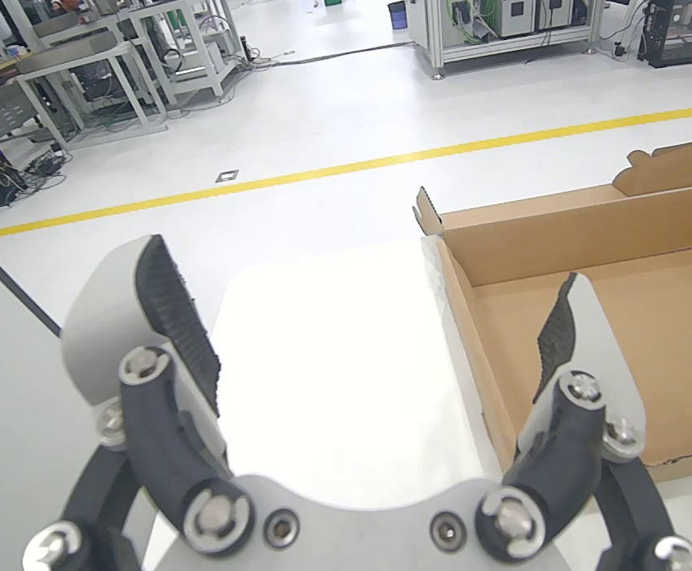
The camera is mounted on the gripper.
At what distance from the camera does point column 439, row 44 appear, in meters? The camera is 2.658 meters from point column 439, row 44.
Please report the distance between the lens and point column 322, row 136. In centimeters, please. Around 243.6 centimeters.
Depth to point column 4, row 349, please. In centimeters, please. The camera is 49.1 centimeters from point column 4, row 349.
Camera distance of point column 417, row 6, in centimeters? I'd say 268.8 centimeters.
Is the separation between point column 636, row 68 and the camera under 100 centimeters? no
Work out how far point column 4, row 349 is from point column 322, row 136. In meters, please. I get 2.217 meters.
